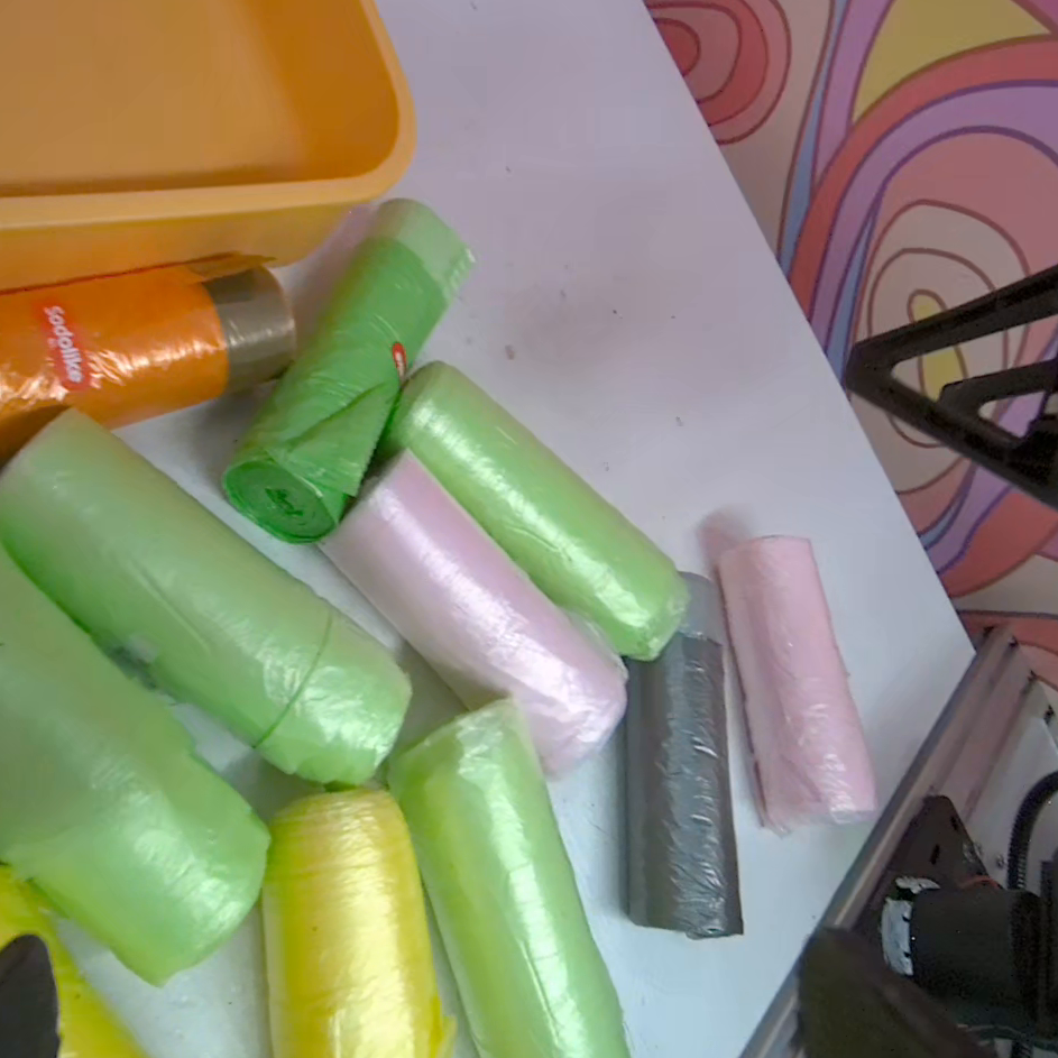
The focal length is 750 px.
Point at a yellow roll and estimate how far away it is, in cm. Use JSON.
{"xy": [351, 978], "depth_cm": 21.5}
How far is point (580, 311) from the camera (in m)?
0.43
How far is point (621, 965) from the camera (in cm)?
31.9
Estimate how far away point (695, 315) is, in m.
0.49
